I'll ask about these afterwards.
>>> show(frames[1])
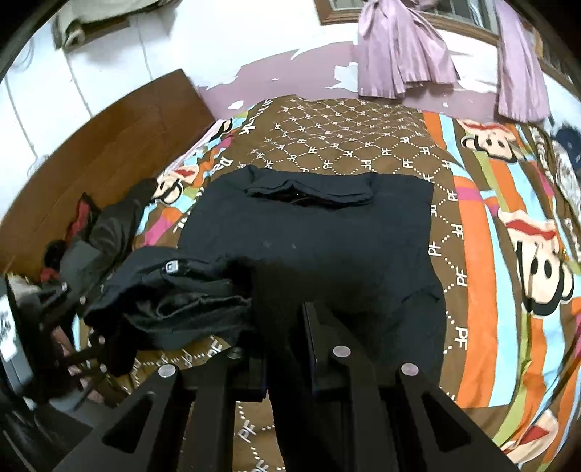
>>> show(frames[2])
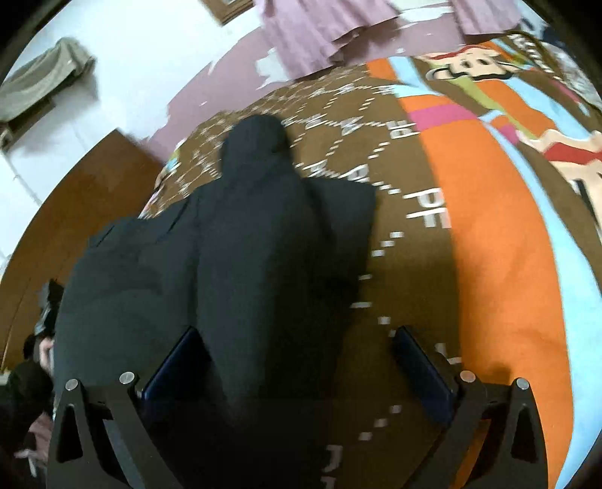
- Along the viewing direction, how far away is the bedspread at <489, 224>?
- 3.8 in
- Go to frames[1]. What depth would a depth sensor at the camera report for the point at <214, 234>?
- 15.1 in
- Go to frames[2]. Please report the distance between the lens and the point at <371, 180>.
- 6.4 in
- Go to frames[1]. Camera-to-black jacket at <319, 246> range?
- 12.8 in
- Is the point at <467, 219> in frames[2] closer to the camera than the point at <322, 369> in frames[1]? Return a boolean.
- false
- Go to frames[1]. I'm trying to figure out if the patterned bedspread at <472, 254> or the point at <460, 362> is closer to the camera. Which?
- the point at <460, 362>
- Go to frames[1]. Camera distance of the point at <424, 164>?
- 16.5 in
